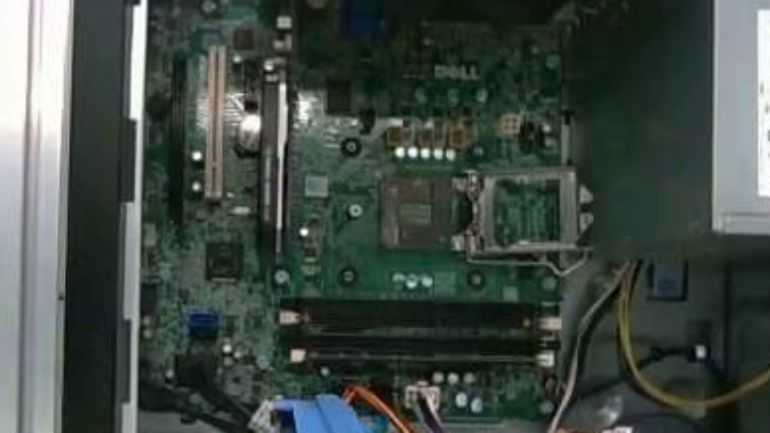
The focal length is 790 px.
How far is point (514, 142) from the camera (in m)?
0.462
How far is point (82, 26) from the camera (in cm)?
29.5
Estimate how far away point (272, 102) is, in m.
0.445
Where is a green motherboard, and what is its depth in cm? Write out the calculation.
Location: (425, 191)
Opposite edges: (344, 385), (370, 34)
Size in pixels = √((370 − 344)² + (385 − 34)²) = 352 px
Actual size ≈ 20.5 cm
Distance = focal length × actual size ÷ size in pixels = 790 × 20.5 ÷ 352 = 46.0 cm
